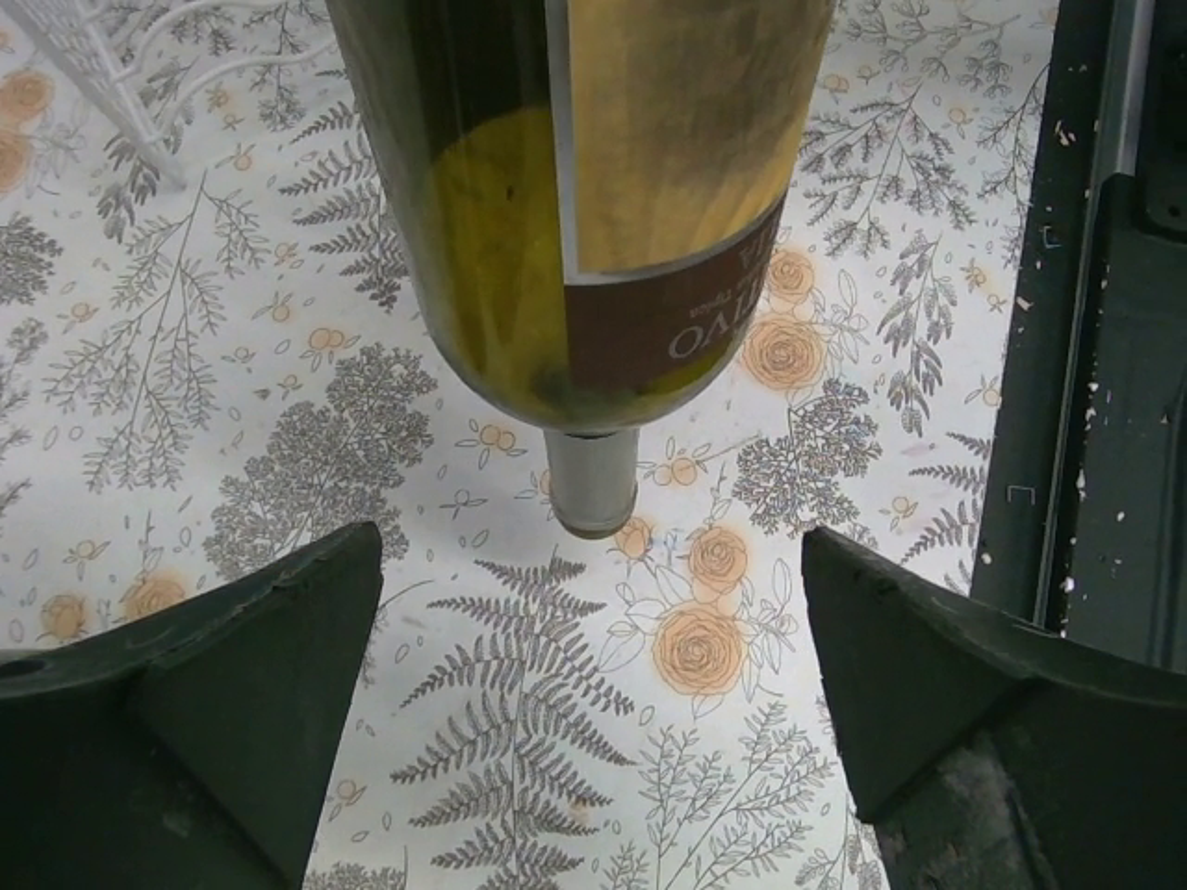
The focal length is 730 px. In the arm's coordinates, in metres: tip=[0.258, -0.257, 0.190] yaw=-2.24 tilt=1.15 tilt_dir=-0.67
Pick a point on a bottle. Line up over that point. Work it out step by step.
Bottle: pixel (587, 156)
Where the gripper would land: (582, 608)
Gap right in the image ~ -0.001 m
Gap up in the image ~ 0.039 m
Image right, in the arm's axes = (cos(yaw), sin(yaw)) = (cos(-2.24), sin(-2.24)) = (-0.620, -0.784)
Image up, in the arm's axes = (-sin(yaw), cos(yaw)) = (0.784, -0.620)
Move = gap right * image right + gap up * image up = -0.001 * (-0.620, -0.784) + 0.039 * (0.784, -0.620) = (0.031, -0.023) m
Target = tip + move = (0.258, -0.257) + (0.031, -0.023) = (0.289, -0.280) m
Length of the move = sqrt(0.031**2 + (-0.023)**2) = 0.039 m
Lined up before the move (within 0.02 m)? 0.039 >= 0.02, so no
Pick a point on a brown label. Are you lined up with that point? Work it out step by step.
Brown label: pixel (637, 329)
Where the gripper would land: (582, 608)
Gap right in the image ~ 0.007 m
Gap up in the image ~ 0.030 m
Image right, in the arm's axes = (cos(yaw), sin(yaw)) = (cos(-2.24), sin(-2.24)) = (-0.620, -0.784)
Image up, in the arm's axes = (-sin(yaw), cos(yaw)) = (0.784, -0.620)
Move = gap right * image right + gap up * image up = 0.007 * (-0.620, -0.784) + 0.030 * (0.784, -0.620) = (0.019, -0.024) m
Target = tip + move = (0.258, -0.257) + (0.019, -0.024) = (0.277, -0.281) m
Length of the move = sqrt(0.019**2 + (-0.024)**2) = 0.031 m
Lined up (within 0.02 m)? 0.031 >= 0.02, so no
